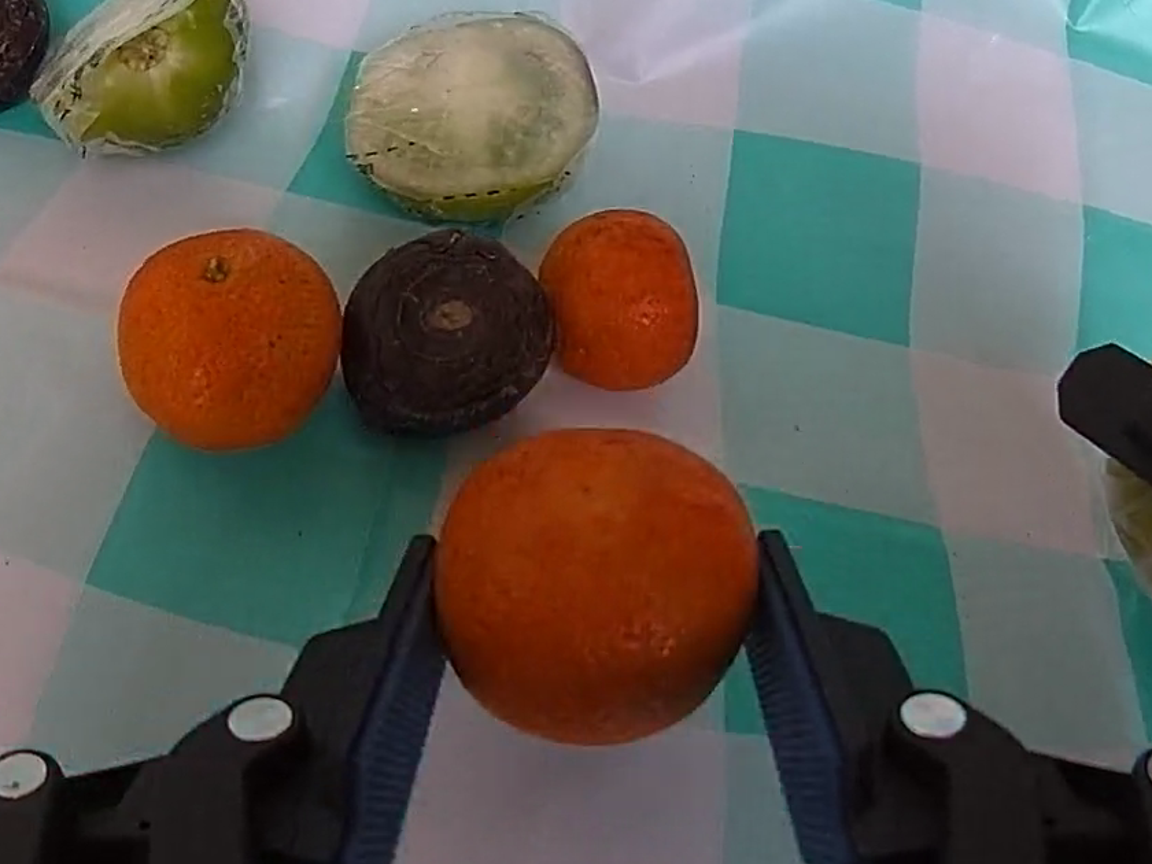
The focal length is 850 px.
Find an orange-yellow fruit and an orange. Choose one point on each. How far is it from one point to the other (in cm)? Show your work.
Orange-yellow fruit: pixel (616, 274), depth ≈ 16.6 cm
Orange: pixel (593, 553), depth ≈ 9.8 cm
Difference across the image ≈ 3.9 cm
Depth difference = 16.6 - 9.8 = 6.8 cm
Distance = √(difference across the image² + depth difference²) = √(3.9² + 6.8²) = 7.8 cm
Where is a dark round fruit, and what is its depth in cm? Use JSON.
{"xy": [449, 336], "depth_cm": 15.6}
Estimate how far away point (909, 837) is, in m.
0.063
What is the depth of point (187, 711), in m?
0.113
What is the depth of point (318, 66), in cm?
22.4
